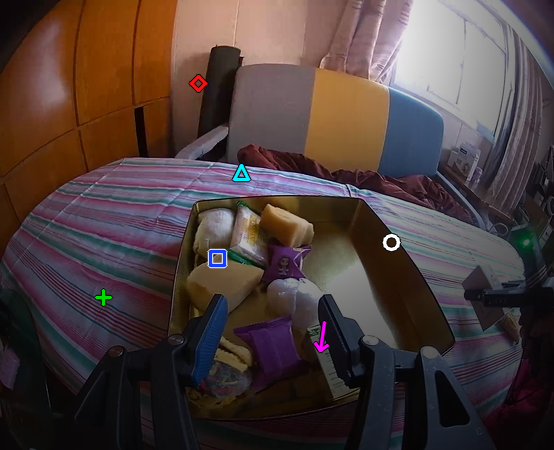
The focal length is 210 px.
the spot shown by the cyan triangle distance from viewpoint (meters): 0.478
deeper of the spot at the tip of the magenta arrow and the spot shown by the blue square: spot shown by the blue square
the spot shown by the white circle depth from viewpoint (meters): 0.264
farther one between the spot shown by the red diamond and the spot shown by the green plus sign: spot shown by the red diamond
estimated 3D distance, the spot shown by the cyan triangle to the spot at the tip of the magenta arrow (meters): 0.423
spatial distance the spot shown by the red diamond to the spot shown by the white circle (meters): 1.346
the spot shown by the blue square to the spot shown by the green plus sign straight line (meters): 0.173
